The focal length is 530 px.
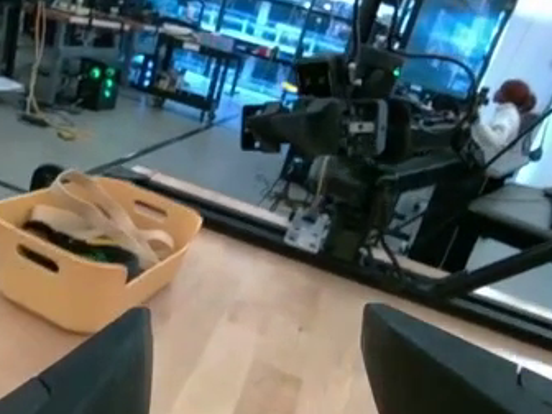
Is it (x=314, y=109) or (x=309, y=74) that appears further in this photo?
(x=309, y=74)

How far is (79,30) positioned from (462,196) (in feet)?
14.397

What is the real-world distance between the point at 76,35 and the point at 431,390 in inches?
204.52

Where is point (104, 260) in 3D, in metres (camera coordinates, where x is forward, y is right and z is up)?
(0.487, -0.163, -0.051)

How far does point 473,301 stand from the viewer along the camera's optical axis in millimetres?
768

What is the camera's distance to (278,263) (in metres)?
0.723

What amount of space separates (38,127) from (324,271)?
378.4 centimetres

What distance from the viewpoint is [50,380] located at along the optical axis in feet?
0.224

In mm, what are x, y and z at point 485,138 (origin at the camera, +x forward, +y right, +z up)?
(863, 315, 103)

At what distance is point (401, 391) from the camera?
91 mm

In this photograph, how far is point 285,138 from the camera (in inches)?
23.31

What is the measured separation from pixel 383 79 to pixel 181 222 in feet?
0.948

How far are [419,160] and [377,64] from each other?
0.212 metres

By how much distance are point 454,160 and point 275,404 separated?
547 millimetres

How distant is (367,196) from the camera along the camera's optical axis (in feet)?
2.380

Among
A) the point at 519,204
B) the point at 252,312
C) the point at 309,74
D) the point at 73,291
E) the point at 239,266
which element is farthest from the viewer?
the point at 519,204

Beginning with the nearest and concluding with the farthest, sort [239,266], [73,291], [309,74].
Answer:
[73,291]
[309,74]
[239,266]

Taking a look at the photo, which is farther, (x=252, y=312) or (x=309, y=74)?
(x=309, y=74)

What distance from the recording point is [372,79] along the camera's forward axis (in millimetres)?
646

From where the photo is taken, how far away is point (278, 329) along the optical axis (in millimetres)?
557

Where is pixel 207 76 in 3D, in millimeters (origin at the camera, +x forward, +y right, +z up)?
(4954, -644, 1211)

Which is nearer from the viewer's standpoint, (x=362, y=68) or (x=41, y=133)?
(x=362, y=68)

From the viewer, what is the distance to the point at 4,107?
4.140 m
